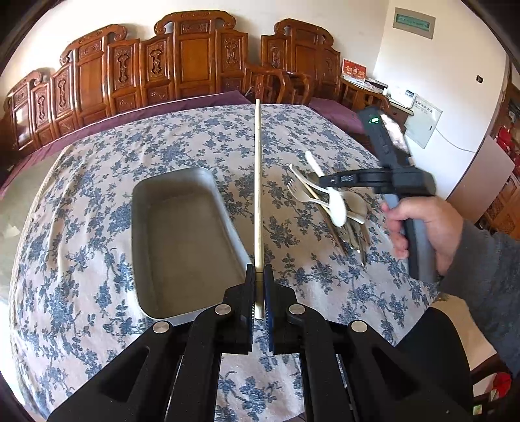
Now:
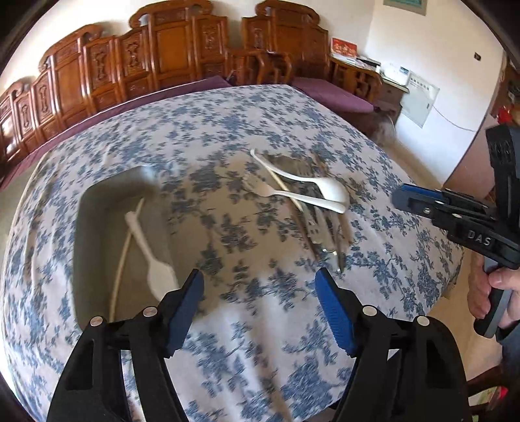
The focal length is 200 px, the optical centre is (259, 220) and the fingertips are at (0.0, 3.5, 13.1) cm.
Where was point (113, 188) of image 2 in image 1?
[165, 185]
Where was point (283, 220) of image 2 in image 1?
[318, 224]
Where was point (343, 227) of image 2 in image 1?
[363, 232]
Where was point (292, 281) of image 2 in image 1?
[329, 271]
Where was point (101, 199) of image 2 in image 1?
[151, 194]
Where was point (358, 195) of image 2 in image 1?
[372, 207]
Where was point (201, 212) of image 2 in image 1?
[250, 213]
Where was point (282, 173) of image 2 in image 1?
[314, 186]
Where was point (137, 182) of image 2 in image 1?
[191, 182]
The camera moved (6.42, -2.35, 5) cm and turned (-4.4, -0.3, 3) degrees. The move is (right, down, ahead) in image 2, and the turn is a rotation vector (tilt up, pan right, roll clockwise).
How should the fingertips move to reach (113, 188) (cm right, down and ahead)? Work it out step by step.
Same point in image 1: (165, 185)
Lens distortion: too large to triangulate
Estimated depth ≈ 23.4 cm
Right of the camera ≈ -21.4 cm
Down from the camera ≈ -4.8 cm
Offset = (right, down, depth) - fingertips = (-21.4, -4.8, 23.4) - (0.0, 3.5, 13.1) = (-21.4, -8.3, 10.3) cm
Is that point where the fingertips would close? no
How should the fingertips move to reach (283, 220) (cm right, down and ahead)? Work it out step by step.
Same point in image 1: (318, 224)
Lens distortion: small
Without the rotation = (318, 224) rotated by (4.4, 0.3, -3) degrees = (319, 205)
Disparity in x = 319 - 283 = 36 px
Pixels from centre = 319 - 259 = 60 px
Depth = (focal length · move right - pixels from centre · move ahead) / disparity = (200 · 6.42 - 60 · 5) / 36 = (1284 - 300) / 36 = 984 / 36 = 27.3 cm
Right of the camera = (x - centre x) · depth / focal length = (283 - 259) · 27.3 / 200 = 3.3 cm
Down from the camera = (y - centre y) · depth / focal length = (220 - 220) · 27.3 / 200 = 0.0 cm
Offset = (right, down, depth) - fingertips = (3.3, 0.0, 27.3) - (0.0, 3.5, 13.1) = (3.3, -3.5, 14.2) cm
Is that point where the fingertips would close? no
